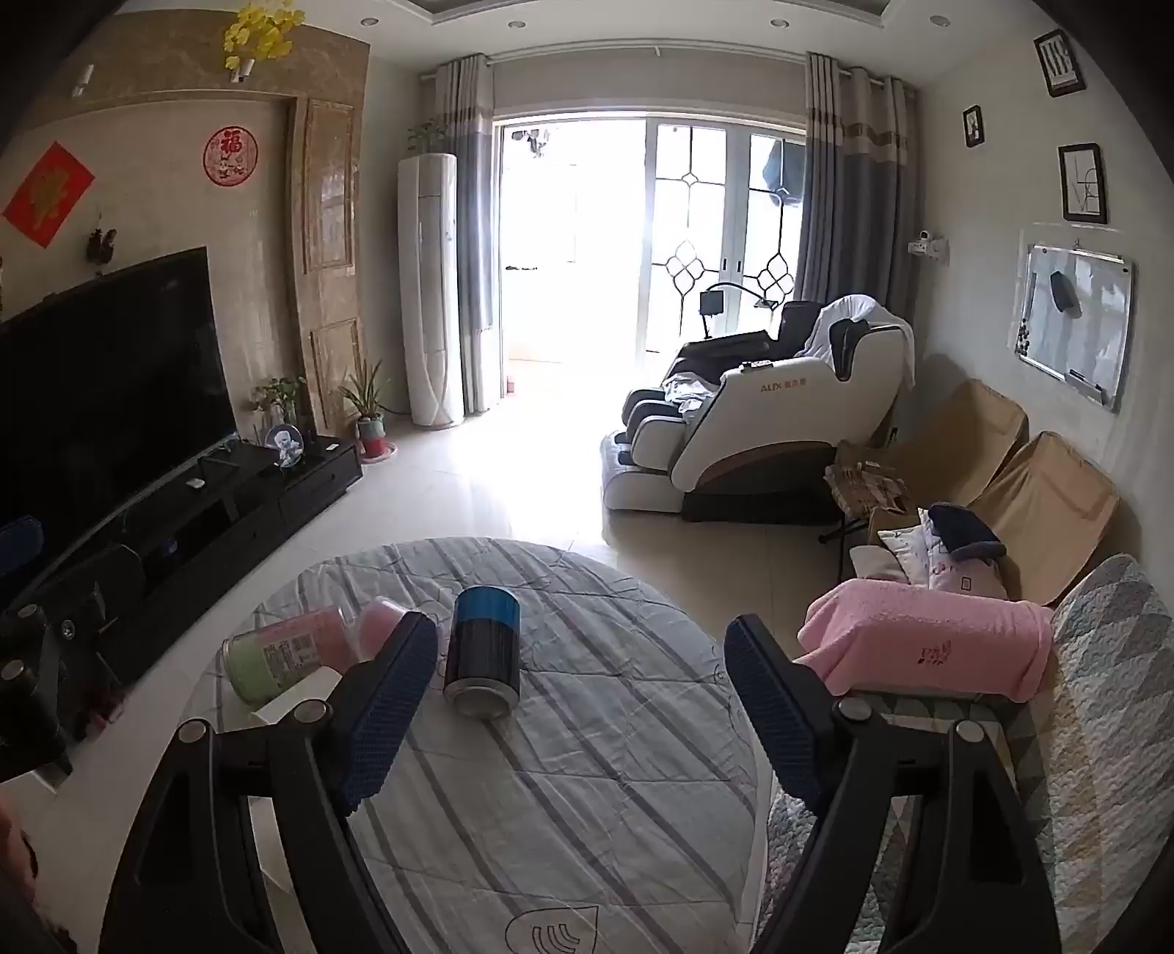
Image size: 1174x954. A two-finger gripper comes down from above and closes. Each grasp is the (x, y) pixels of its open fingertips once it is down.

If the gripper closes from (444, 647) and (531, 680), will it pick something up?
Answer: Yes

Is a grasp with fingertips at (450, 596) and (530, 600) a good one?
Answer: No

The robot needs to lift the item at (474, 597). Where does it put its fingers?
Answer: [[440, 652], [531, 652]]

